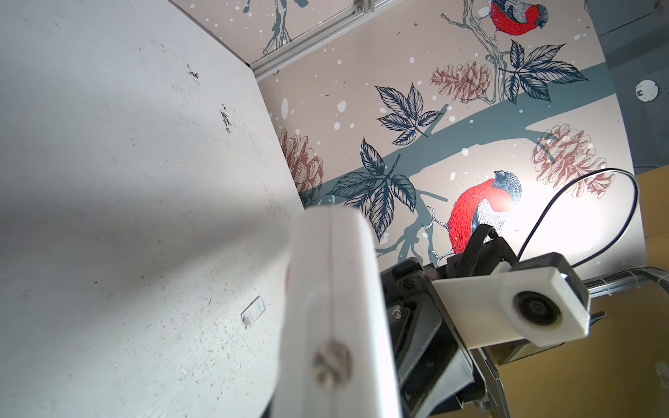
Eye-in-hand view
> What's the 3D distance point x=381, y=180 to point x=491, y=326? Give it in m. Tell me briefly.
It's about 0.65 metres.
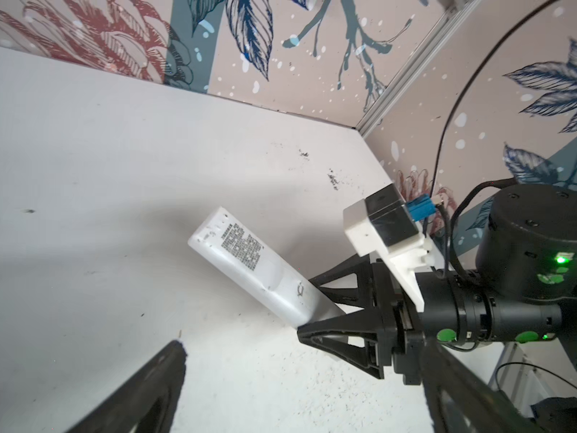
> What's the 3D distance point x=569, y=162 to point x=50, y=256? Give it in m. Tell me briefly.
It's about 0.88 metres.
